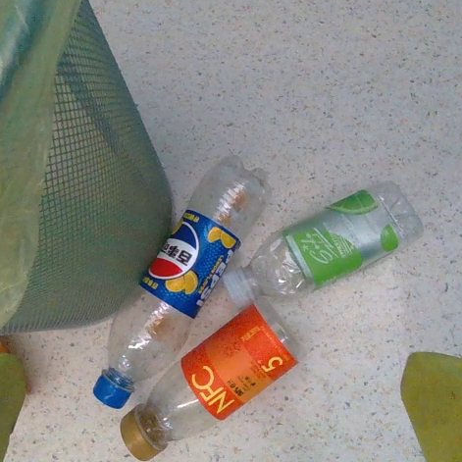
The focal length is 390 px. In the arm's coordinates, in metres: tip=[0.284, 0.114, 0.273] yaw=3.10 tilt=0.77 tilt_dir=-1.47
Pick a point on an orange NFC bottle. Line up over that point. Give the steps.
Orange NFC bottle: pixel (233, 375)
Where the gripper would land: (248, 357)
Offset right in the image ≈ -0.012 m
Offset up in the image ≈ -0.011 m
Image right, in the arm's axes = (cos(yaw), sin(yaw)) = (cos(3.10), sin(3.10)) = (-0.999, 0.042)
Image up, in the arm's axes = (-sin(yaw), cos(yaw)) = (-0.042, -0.999)
Move = offset right * image right + offset up * image up = -0.012 * (-0.999, 0.042) + (-0.011) * (-0.042, -0.999) = (0.012, 0.010) m
Goal = tip + move = (0.284, 0.114) + (0.012, 0.010) = (0.296, 0.124) m
Distance to move = sqrt(0.012^2 + 0.010^2) = 0.016 m
Already lined up (within 0.02 m)? 0.016 < 0.02, so yes
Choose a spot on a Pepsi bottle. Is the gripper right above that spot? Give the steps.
Pepsi bottle: pixel (189, 261)
Where the gripper would land: (248, 357)
Offset right in the image ≈ -0.044 m
Offset up in the image ≈ 0.074 m
Image right, in the arm's axes = (cos(yaw), sin(yaw)) = (cos(3.10), sin(3.10)) = (-0.999, 0.042)
Image up, in the arm's axes = (-sin(yaw), cos(yaw)) = (-0.042, -0.999)
Move = offset right * image right + offset up * image up = -0.044 * (-0.999, 0.042) + 0.074 * (-0.042, -0.999) = (0.041, -0.076) m
Goal = tip + move = (0.284, 0.114) + (0.041, -0.076) = (0.325, 0.038) m
Distance to move = sqrt(0.041^2 + (-0.076)^2) = 0.086 m
Lined up (within 0.02 m)? 0.086 >= 0.02, so no
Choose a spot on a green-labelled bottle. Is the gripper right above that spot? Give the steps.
Green-labelled bottle: pixel (341, 237)
Where the gripper would land: (248, 357)
Offset right in the image ≈ 0.075 m
Offset up in the image ≈ 0.088 m
Image right, in the arm's axes = (cos(yaw), sin(yaw)) = (cos(3.10), sin(3.10)) = (-0.999, 0.042)
Image up, in the arm's axes = (-sin(yaw), cos(yaw)) = (-0.042, -0.999)
Move = offset right * image right + offset up * image up = 0.075 * (-0.999, 0.042) + 0.088 * (-0.042, -0.999) = (-0.079, -0.085) m
Goal = tip + move = (0.284, 0.114) + (-0.079, -0.085) = (0.205, 0.029) m
Distance to move = sqrt((-0.079)^2 + (-0.085)^2) = 0.116 m
Lined up (within 0.02 m)? 0.116 >= 0.02, so no
